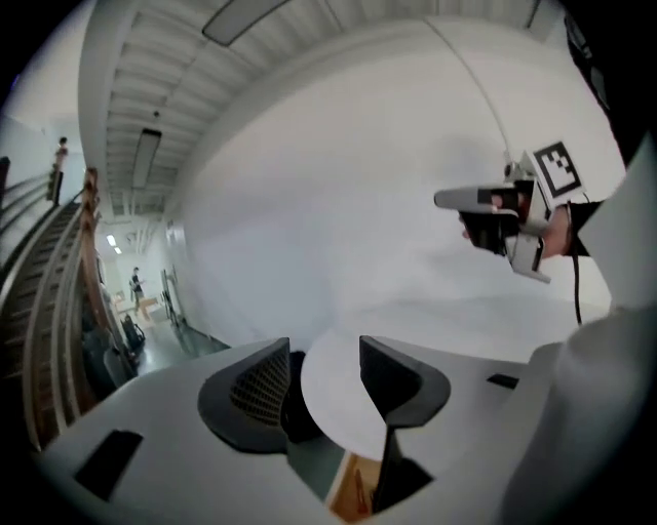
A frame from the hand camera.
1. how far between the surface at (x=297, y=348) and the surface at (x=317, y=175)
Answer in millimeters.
1075
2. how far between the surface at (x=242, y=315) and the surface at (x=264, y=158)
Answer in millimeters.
1201
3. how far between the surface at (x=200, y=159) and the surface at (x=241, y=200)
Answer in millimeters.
935
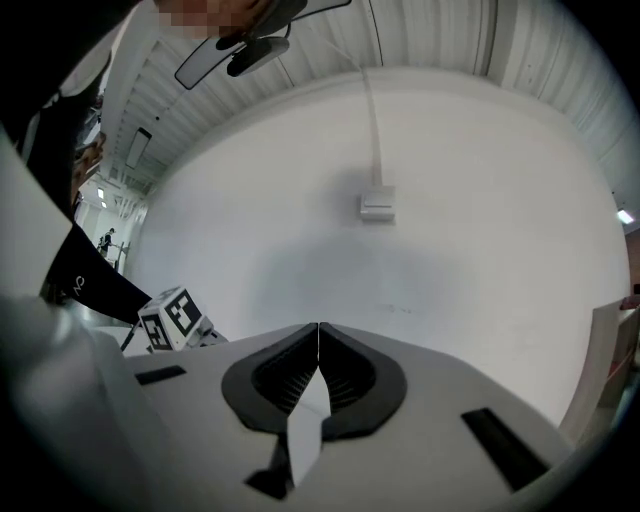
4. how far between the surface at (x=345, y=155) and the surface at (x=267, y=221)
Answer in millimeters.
336
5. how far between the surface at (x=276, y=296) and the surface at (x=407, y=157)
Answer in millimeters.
560
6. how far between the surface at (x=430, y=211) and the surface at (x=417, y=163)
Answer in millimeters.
160
